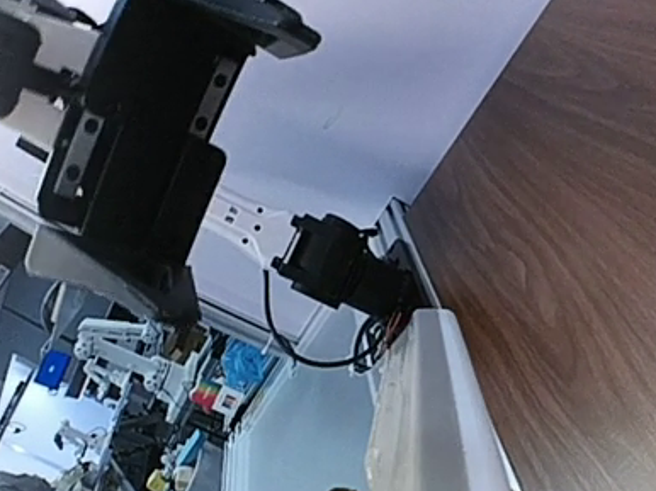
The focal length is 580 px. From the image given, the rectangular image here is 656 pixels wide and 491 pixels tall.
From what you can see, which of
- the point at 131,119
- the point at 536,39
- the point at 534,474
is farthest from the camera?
the point at 536,39

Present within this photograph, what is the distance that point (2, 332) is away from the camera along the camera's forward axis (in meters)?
4.001

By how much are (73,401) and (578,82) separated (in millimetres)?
4182

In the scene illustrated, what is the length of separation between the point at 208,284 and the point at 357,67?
15.35 inches

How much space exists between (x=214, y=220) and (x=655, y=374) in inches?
16.61

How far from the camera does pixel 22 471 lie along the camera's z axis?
11.522ft

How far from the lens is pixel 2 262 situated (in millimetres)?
852

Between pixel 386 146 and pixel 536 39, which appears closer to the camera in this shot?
pixel 536 39

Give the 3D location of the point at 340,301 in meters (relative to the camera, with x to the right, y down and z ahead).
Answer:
(0.013, 0.060, 0.615)

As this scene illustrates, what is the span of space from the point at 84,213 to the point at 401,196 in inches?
24.78

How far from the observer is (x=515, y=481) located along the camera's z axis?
0.364 metres

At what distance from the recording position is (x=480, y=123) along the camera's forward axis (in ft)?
2.224

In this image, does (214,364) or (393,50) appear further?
(214,364)

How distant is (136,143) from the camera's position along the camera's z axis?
21.9cm

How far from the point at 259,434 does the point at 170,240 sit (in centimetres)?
72.9

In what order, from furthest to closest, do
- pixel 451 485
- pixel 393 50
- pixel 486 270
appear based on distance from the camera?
pixel 393 50, pixel 486 270, pixel 451 485

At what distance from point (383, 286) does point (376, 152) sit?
0.783 feet

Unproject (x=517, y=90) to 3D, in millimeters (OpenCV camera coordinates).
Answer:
(217, -179, 624)

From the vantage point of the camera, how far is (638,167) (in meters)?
0.386

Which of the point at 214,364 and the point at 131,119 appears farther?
the point at 214,364

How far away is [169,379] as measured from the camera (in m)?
1.442

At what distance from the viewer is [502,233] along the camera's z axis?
1.726 ft

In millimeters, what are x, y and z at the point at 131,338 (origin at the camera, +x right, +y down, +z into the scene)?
(-504, 240, 1412)
